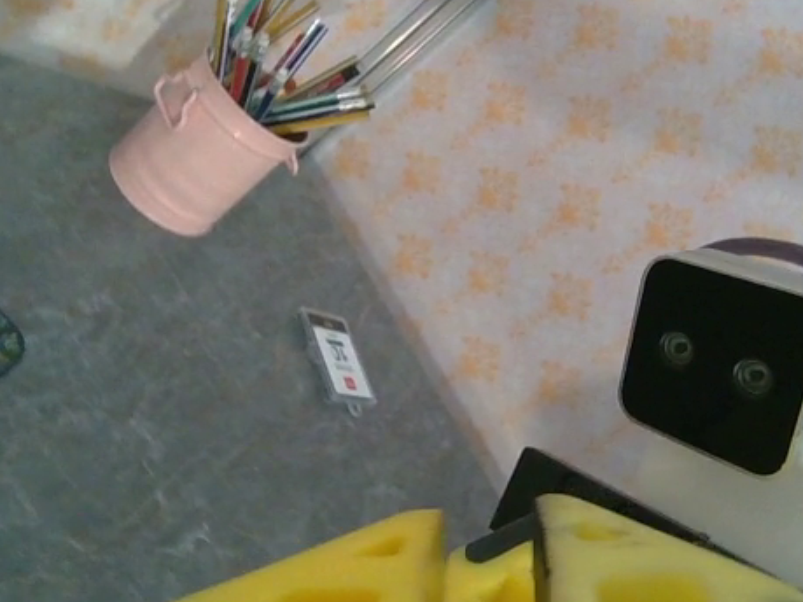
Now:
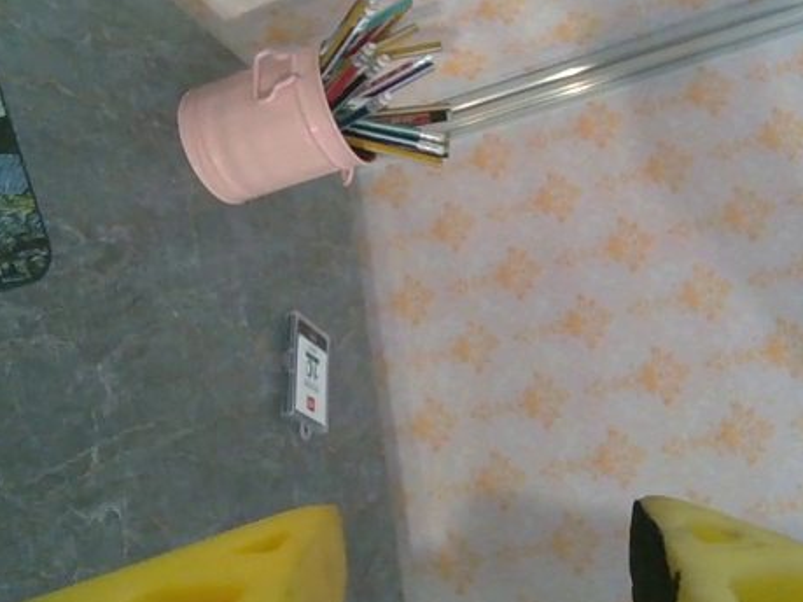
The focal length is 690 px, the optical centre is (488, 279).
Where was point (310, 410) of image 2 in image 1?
[352, 389]
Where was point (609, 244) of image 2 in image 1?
[571, 125]
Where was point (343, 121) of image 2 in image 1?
[257, 114]
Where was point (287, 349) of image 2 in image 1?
[308, 343]
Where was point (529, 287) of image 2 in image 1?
[513, 198]
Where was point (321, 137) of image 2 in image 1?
[246, 138]
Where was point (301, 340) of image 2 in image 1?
[318, 330]
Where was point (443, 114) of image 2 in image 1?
[353, 68]
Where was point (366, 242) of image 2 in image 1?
[350, 221]
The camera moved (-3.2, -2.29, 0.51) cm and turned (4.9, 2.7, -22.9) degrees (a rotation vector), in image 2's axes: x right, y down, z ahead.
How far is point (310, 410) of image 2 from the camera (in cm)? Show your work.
In image 1: (352, 389)
Lens distortion: small
With the camera's turn undone = (352, 389) rotated by (-4.9, -2.7, 22.9) degrees = (272, 380)
Disparity in x = 272 - 310 = -38 px
Pixels from centre = 272 - 488 = -216 px
Depth = (focal length * move right - pixels from centre * move ahead) / disparity = (690 * (-3.2) - (-216) * 0.51) / (-38) = (-2208 - (-110.16)) / (-38) = -2097.84 / (-38) = 55.2 cm
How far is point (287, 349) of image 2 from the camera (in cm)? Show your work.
In image 1: (308, 343)
Lens distortion: small
With the camera's turn undone = (308, 343) rotated by (-4.9, -2.7, 22.9) degrees = (249, 319)
Disparity in x = 249 - 287 = -38 px
Pixels from centre = 249 - 488 = -239 px
Depth = (focal length * move right - pixels from centre * move ahead) / disparity = (690 * (-3.2) - (-239) * 0.51) / (-38) = (-2208 - (-121.89)) / (-38) = -2086.11 / (-38) = 54.9 cm
